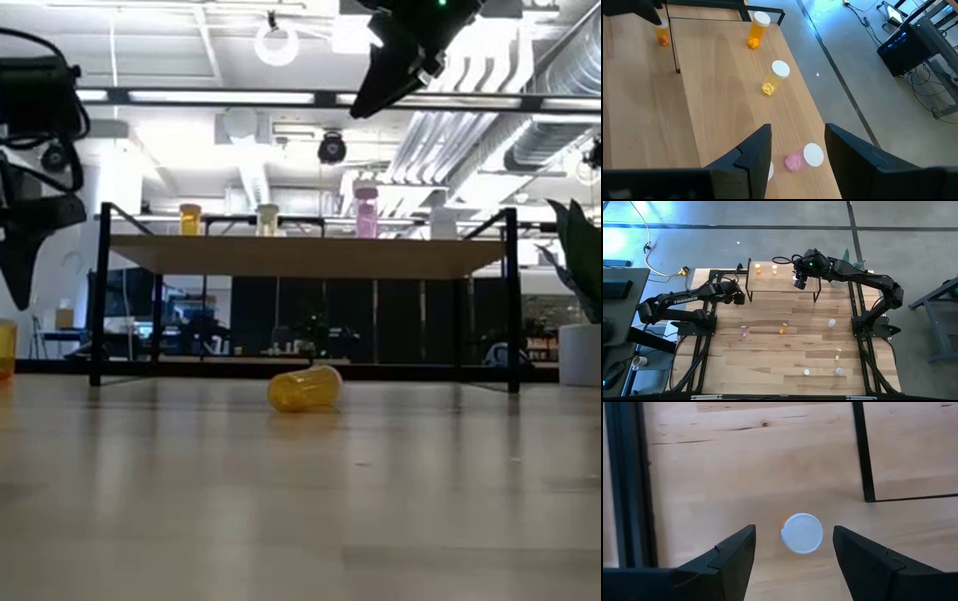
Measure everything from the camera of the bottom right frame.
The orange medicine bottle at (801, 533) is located 7 millimeters from the end effector's fingertips.
